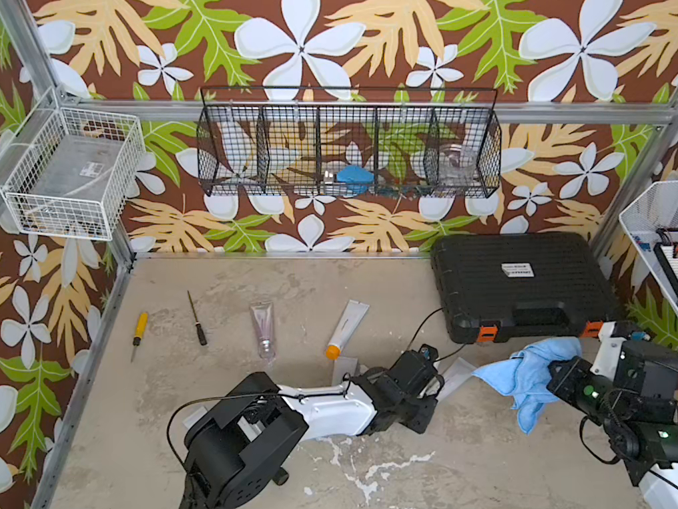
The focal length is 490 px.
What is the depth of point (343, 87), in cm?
92.1
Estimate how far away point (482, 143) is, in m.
0.99
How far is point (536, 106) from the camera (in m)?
0.96
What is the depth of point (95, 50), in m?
0.88
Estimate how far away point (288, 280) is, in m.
1.19
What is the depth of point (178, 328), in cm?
109.4
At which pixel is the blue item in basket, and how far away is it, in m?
(356, 178), 0.963 m
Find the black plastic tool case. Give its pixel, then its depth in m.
(500, 286), 1.102 m
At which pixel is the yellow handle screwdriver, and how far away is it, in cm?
(143, 320), 109.5 cm
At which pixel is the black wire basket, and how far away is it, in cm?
(263, 142), 99.4 cm
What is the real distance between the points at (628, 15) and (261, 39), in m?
0.63
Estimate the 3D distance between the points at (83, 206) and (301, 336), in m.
0.50
